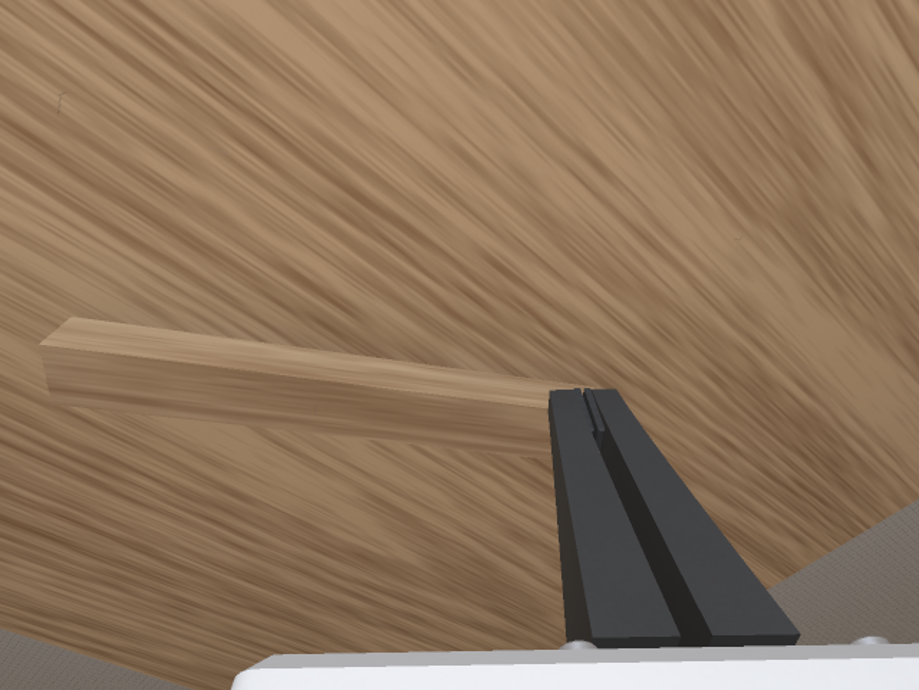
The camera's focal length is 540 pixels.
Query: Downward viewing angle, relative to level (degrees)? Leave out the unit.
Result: 59
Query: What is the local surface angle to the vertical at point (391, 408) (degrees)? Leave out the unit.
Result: 90
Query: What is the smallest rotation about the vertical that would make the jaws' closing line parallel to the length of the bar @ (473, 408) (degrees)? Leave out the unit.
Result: 12
